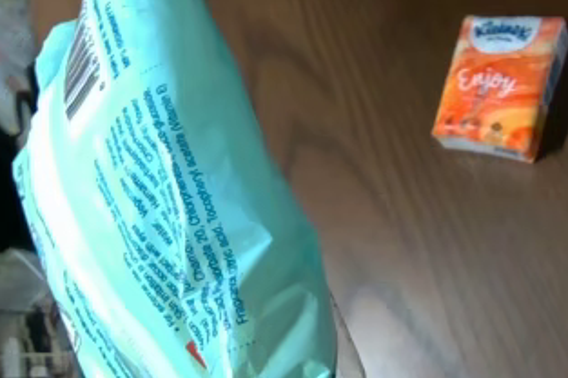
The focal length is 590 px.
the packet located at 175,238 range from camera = 0.089 m
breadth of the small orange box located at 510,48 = 0.054 m
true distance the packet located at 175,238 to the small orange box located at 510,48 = 0.279 m
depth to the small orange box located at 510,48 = 0.308 m
